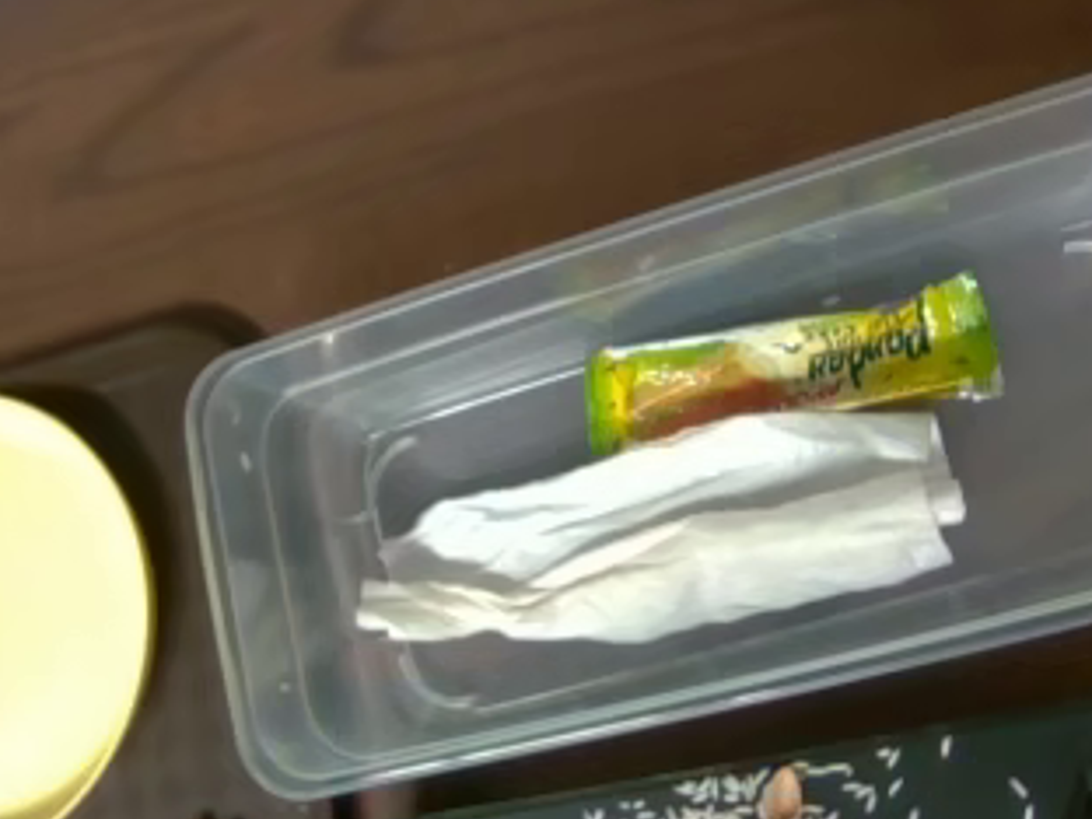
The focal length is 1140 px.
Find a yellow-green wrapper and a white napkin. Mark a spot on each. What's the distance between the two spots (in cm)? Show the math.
Yellow-green wrapper: at (908, 348), depth: about 36.4 cm
White napkin: at (768, 512), depth: about 35.9 cm
Difference in the image plane: about 7.0 cm
Depth difference = 36.4 - 35.9 = 0.5 cm
Distance = sqrt(difference in the image plane^2 + depth difference^2) = sqrt(7.0^2 + 0.5^2) = 7.0 cm
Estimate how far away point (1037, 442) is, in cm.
36.6
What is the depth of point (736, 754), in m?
0.380
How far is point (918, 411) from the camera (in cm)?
37.8
